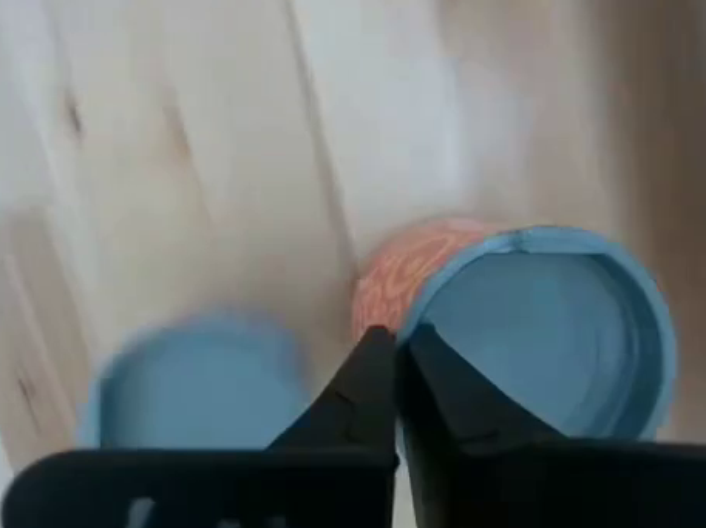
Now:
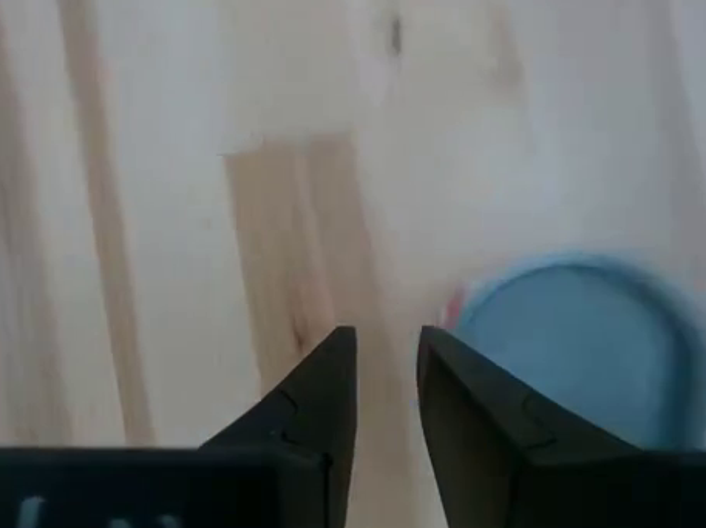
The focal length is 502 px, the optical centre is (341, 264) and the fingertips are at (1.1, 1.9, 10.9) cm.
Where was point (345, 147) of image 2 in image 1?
[41, 220]
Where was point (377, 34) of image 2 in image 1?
[55, 101]
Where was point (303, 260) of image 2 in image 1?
[20, 325]
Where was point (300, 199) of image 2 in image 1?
[9, 270]
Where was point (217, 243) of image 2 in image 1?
out of view
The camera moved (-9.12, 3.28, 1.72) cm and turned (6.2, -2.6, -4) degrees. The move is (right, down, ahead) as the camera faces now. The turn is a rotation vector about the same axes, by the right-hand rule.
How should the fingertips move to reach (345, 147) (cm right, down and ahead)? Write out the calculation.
Same point in image 1: (41, 220)
Lens distortion: small
Corrected for the turn = (41, 220) rotated by (-6.2, 2.6, 4) degrees = (74, 255)
Shift in x = 74 - 345 = -271 px
Pixels from centre = 74 - 341 = -267 px
Depth = (focal length × move right - pixels from centre × move ahead) / shift = (502 × (-9.12) - (-267) × 1.72) / (-271) = (-4578.24 - (-459.24)) / (-271) = -4119 / (-271) = 15.2 cm
Right of the camera = (x - centre x) × depth / focal length = (345 - 341) × 15.2 / 502 = 0.1 cm
Down from the camera = (y - centre y) × depth / focal length = (147 - 264) × 15.2 / 502 = -3.5 cm
Offset = (right, down, depth) - fingertips = (0.1, -3.5, 15.2) - (1.1, 1.9, 10.9) = (-1.0, -5.4, 4.3) cm
Between the fingers? no
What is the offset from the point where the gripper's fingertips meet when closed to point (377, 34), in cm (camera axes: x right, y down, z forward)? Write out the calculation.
Same point in image 1: (55, 101)
Lens distortion: small
Corrected for the turn = (55, 101) rotated by (-6.2, 2.6, 4) degrees = (102, 145)
Shift in x = 102 - 377 = -275 px
Pixels from centre = 102 - 341 = -239 px
Depth = (focal length × move right - pixels from centre × move ahead) / shift = (502 × (-9.12) - (-239) × 1.72) / (-275) = (-4578.24 - (-411.08)) / (-275) = -4167.16 / (-275) = 15.2 cm
Right of the camera = (x - centre x) × depth / focal length = (377 - 341) × 15.2 / 502 = 1.1 cm
Down from the camera = (y - centre y) × depth / focal length = (34 - 264) × 15.2 / 502 = -7.0 cm
Offset = (right, down, depth) - fingertips = (1.1, -7.0, 15.2) - (1.1, 1.9, 10.9) = (0.0, -8.9, 4.3) cm
Between the fingers? no
